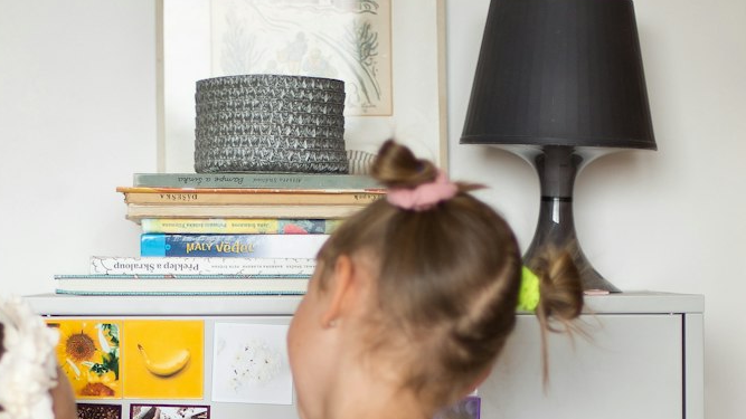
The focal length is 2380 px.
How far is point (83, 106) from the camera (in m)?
2.63
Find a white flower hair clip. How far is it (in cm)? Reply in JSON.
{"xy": [13, 391], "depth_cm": 184.7}
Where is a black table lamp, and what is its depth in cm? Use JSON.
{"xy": [560, 98], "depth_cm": 243.1}
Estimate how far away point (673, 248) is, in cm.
267.3
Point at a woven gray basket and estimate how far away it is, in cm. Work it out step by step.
Pixel: (268, 125)
Endpoints: (195, 125), (340, 125)
Size in pixels = 340 − 195 = 145 px
Real size ≈ 14.7 cm
Depth = focal length × real size / size in pixels = 2380 × 14.7 / 145 = 241.3 cm
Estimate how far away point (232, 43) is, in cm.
261.8
